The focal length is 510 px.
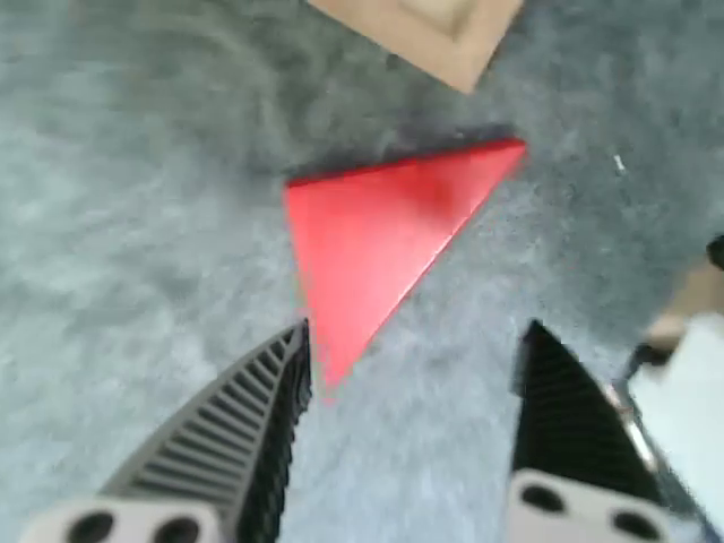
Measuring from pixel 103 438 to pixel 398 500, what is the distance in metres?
0.11

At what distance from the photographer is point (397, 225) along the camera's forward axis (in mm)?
146

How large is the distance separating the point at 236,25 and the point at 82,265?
3.32 inches

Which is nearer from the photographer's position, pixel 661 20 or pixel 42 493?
pixel 661 20

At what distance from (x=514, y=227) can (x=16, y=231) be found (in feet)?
0.49

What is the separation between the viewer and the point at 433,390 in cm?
18.1

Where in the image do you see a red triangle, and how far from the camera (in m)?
(385, 232), 0.147 m

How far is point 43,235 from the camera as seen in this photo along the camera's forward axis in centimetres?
15.1

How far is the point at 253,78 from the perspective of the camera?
0.447 ft

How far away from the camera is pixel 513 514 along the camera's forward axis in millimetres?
69

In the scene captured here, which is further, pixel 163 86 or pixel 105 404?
pixel 105 404

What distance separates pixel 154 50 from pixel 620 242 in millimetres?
145

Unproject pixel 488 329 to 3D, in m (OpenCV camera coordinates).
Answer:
(0.043, 0.019, 0.172)

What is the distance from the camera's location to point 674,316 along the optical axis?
173 mm

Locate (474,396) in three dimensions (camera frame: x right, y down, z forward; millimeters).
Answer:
(41, 44, 183)

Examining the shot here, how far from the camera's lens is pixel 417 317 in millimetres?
168

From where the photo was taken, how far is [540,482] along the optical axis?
0.07 meters

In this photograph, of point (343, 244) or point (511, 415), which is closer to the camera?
point (343, 244)
